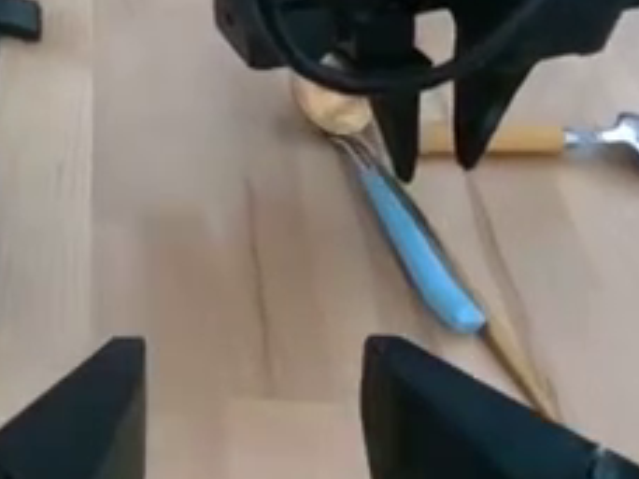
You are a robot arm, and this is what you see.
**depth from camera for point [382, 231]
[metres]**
0.404

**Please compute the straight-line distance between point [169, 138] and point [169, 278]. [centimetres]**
7.9

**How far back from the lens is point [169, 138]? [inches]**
15.6

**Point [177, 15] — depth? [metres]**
0.459

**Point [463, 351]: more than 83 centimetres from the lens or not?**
Nope.

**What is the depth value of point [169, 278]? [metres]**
0.344

